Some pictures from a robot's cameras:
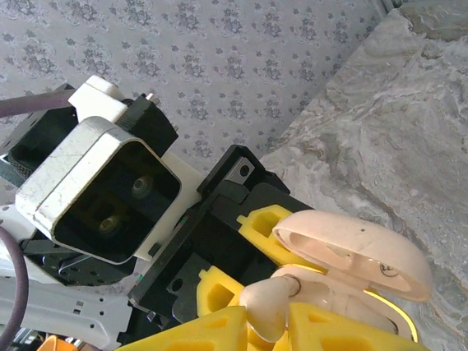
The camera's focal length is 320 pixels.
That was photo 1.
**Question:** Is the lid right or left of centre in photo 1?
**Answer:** Right

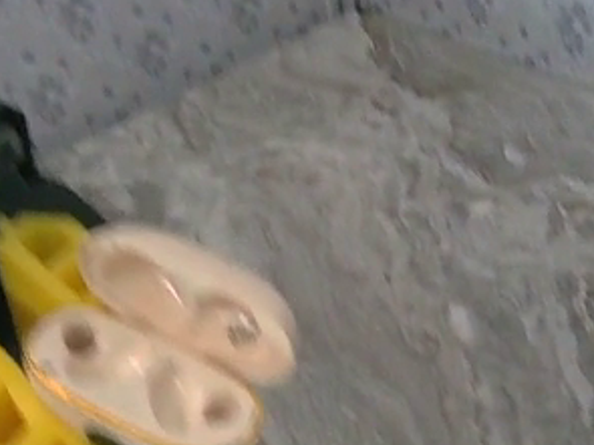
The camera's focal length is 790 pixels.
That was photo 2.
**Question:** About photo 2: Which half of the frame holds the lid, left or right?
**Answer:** Left

